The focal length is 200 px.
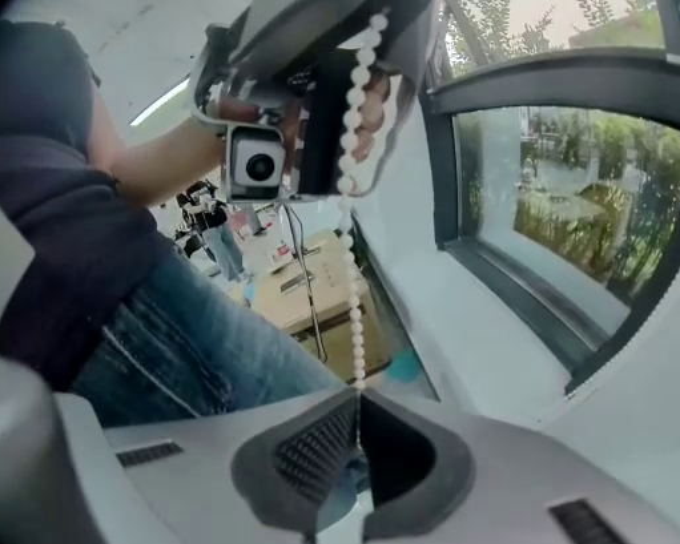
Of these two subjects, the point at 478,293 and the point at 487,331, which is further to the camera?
the point at 478,293

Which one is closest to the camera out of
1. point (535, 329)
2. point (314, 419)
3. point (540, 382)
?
point (314, 419)

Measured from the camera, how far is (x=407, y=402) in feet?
0.261

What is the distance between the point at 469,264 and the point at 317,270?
0.634 m

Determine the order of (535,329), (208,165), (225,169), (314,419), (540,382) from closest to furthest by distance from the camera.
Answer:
(314,419)
(225,169)
(208,165)
(540,382)
(535,329)

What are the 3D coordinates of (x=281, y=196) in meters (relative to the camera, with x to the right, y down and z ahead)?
(-0.042, -0.054, 0.140)

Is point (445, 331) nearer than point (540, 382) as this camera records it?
No

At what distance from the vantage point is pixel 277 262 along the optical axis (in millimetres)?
1063

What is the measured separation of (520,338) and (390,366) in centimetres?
59.8

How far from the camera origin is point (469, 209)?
769 mm

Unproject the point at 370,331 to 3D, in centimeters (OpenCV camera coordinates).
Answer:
(12.6, 25.2, 81.0)

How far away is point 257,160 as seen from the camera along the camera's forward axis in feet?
0.376

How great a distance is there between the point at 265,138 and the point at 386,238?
2.470 ft

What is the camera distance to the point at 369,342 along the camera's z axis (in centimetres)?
83.9

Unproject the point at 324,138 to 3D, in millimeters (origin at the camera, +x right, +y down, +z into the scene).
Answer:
(-11, -82, 113)

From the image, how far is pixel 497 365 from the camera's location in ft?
1.306

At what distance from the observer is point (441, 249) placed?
867mm

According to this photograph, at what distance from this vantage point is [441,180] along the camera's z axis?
27.68 inches

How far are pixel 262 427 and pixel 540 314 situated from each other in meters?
0.717

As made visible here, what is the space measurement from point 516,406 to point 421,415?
1.657 ft

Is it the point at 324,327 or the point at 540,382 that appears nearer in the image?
the point at 540,382

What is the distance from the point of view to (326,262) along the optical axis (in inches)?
35.43

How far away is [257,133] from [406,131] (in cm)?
70.3
